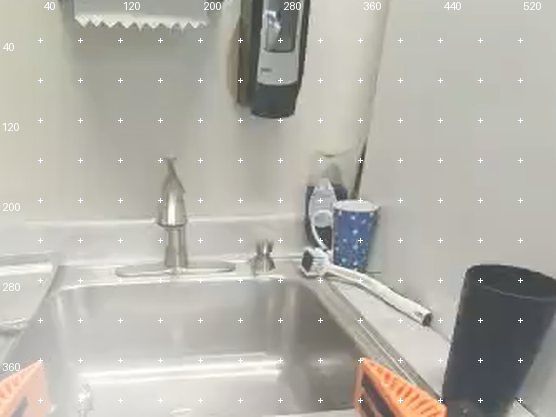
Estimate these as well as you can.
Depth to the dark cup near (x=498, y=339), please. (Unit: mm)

444 millimeters

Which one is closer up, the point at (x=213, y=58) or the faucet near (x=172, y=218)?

the faucet near (x=172, y=218)

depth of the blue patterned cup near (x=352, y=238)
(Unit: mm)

848 millimeters

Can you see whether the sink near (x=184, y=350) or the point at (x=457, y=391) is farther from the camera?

the sink near (x=184, y=350)

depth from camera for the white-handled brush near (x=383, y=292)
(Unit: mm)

759 millimeters

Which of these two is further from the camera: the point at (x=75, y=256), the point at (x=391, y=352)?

the point at (x=75, y=256)

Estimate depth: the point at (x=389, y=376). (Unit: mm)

160 millimeters

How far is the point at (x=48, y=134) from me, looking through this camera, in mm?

795 millimeters

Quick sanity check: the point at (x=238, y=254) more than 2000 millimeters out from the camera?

no

